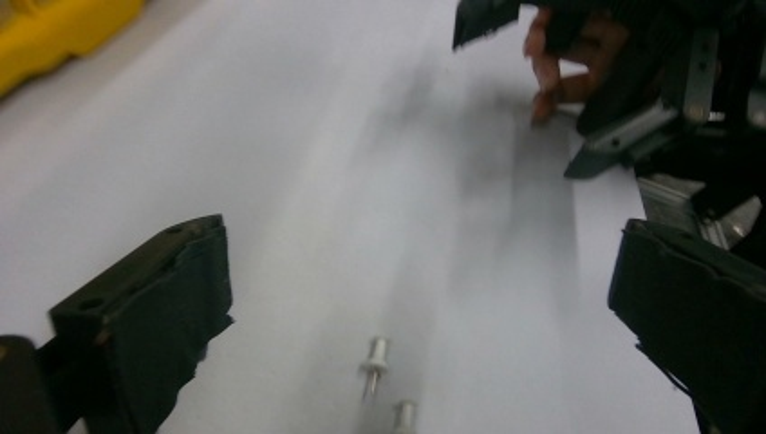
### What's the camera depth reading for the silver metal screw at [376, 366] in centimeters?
Approximately 15.1 cm.

